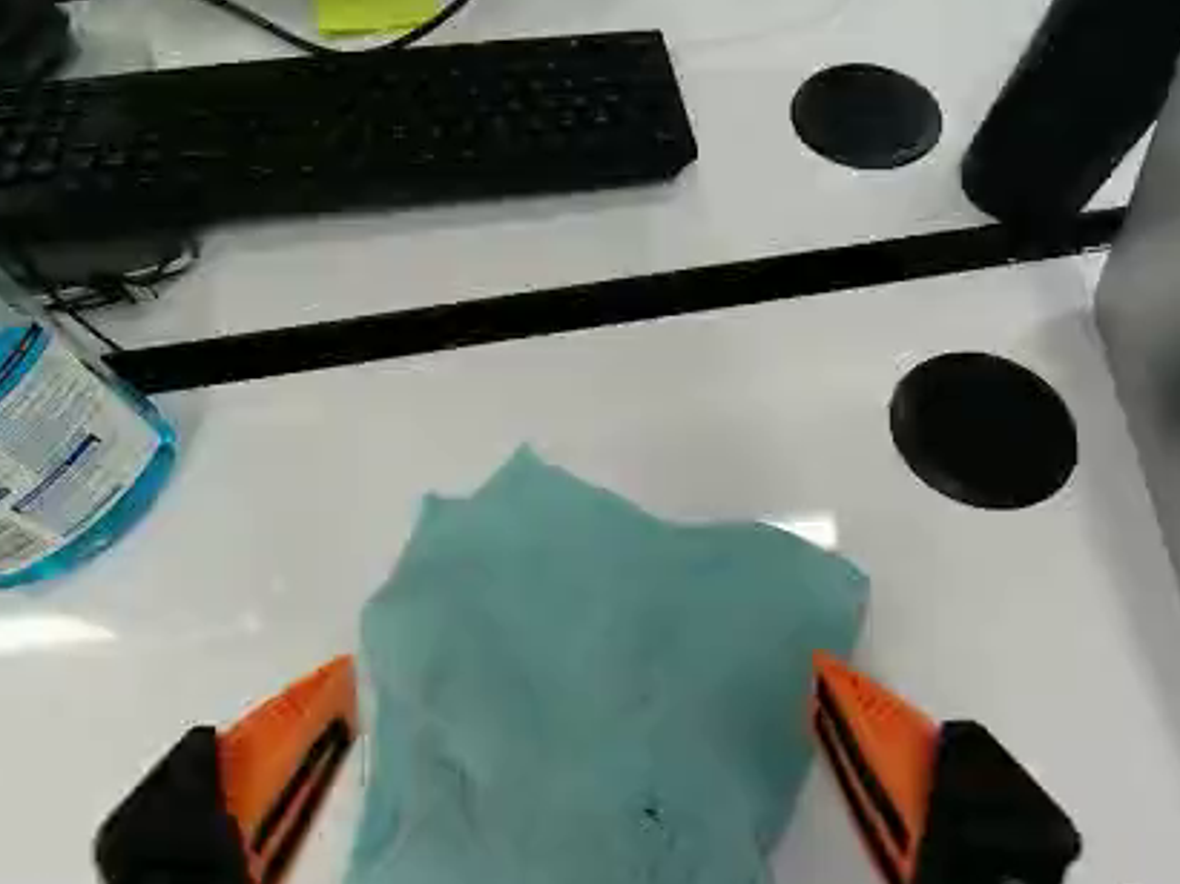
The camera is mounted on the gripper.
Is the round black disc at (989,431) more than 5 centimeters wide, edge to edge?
yes

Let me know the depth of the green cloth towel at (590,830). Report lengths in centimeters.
Roughly 23.4 centimeters.

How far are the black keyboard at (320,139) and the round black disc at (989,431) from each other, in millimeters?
They're about 395 millimeters apart.

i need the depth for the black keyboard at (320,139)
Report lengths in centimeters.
Somewhere near 38.7 centimeters.

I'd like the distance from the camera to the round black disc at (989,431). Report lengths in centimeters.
Depth: 34.1 centimeters.

